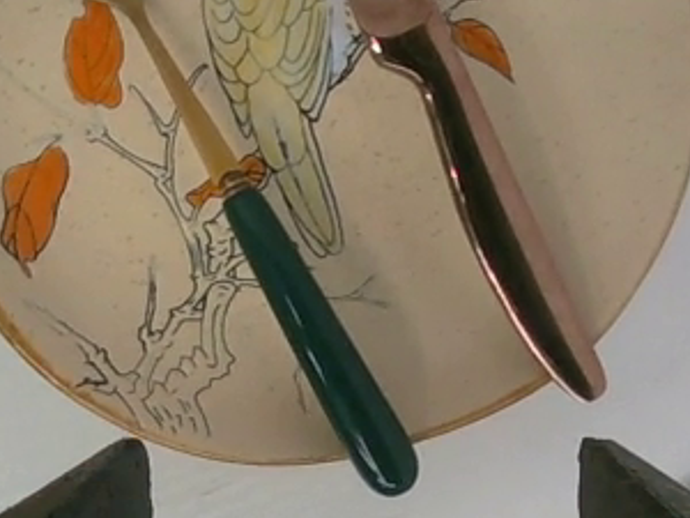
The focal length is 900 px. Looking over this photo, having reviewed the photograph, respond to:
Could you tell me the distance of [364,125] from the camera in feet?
0.796

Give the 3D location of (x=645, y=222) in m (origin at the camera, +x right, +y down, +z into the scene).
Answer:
(0.083, -0.010, 0.247)

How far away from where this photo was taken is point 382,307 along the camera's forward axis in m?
0.243

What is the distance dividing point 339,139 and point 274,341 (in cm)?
5.6

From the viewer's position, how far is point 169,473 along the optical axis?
0.244 metres

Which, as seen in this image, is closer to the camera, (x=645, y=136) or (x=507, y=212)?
(x=507, y=212)

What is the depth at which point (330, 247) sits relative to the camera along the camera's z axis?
0.793 feet

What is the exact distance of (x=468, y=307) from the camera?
24.3 centimetres

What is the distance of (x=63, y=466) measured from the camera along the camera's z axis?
0.238 m

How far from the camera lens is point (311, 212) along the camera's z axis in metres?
0.241

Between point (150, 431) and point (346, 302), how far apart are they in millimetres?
62

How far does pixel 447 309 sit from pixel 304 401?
0.046 meters

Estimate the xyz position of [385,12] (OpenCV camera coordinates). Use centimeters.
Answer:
(1.0, -5.8, 21.9)

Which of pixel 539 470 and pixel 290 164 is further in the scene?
pixel 539 470

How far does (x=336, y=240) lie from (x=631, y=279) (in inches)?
3.22

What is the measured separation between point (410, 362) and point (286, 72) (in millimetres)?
82

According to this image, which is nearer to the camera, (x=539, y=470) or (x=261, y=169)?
(x=261, y=169)

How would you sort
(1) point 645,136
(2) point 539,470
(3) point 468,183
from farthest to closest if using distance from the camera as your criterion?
(2) point 539,470
(1) point 645,136
(3) point 468,183

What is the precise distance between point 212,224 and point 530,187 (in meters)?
0.087

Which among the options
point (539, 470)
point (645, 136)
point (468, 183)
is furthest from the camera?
point (539, 470)

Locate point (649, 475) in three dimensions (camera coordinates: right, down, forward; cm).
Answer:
(4.3, 3.0, 12.1)

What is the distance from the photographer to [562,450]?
271 mm

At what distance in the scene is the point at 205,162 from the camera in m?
0.230
